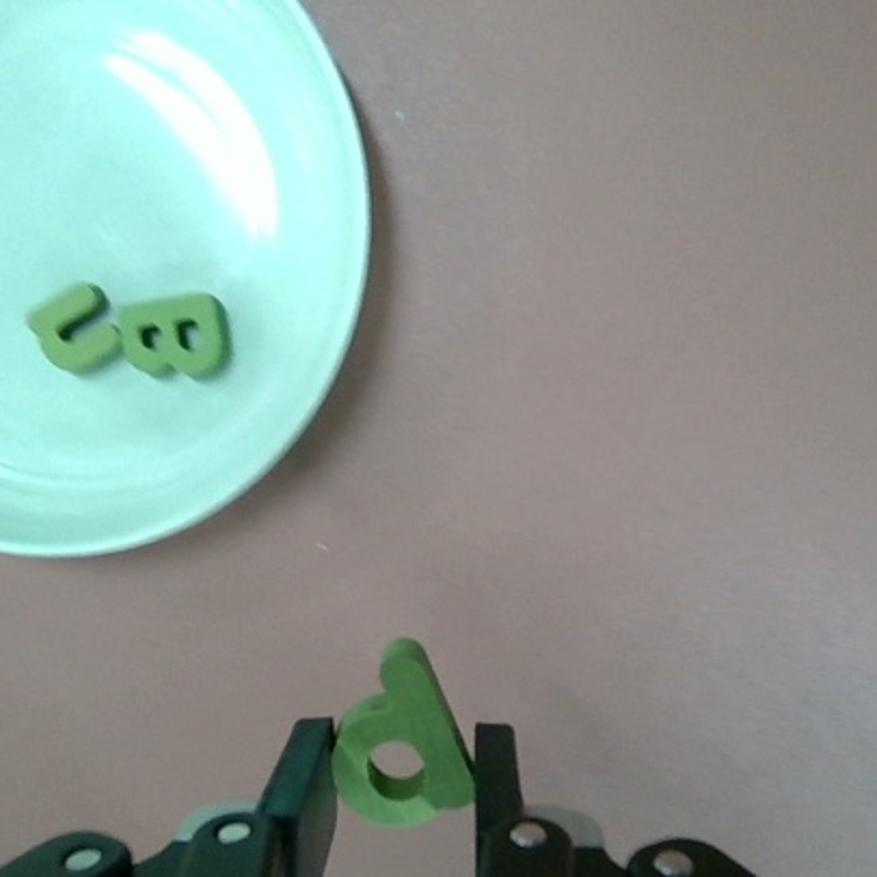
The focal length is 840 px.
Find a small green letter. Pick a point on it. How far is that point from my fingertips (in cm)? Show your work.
Where the fingertips would meet: pixel (401, 801), depth ~ 16.4 cm
Small green letter: pixel (176, 333), depth ~ 26.1 cm
Ahead = object depth - fingertip depth = 26.1 - 16.4 = 9.7 cm
Right of the fingertips ~ -7.6 cm
Down from the fingertips ~ -10.9 cm
Distance = sqrt(ahead**2 + right**2 + down**2) = sqrt(9.7**2 + (-7.6)**2 + (-10.9)**2) = 16.5 cm
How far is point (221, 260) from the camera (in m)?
0.264
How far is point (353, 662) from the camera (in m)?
0.281
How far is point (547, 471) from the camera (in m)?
0.271
